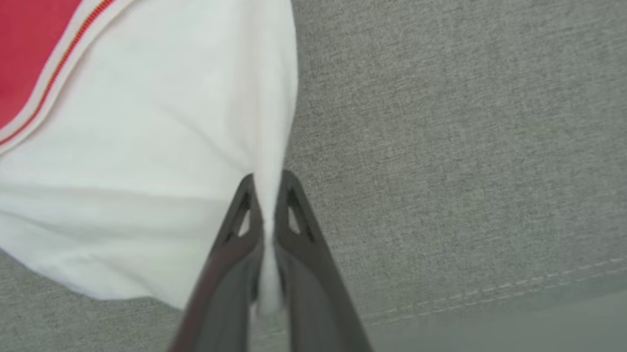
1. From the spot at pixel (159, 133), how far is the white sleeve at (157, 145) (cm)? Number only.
0.4
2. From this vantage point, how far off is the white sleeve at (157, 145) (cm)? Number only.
12.8
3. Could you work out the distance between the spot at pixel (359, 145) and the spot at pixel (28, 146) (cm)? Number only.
11.7
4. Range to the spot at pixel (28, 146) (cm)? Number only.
12.6
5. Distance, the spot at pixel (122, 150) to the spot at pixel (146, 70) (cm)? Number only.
2.9
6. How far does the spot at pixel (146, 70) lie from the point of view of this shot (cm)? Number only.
12.7
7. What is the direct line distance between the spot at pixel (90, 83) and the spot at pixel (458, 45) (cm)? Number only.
12.8
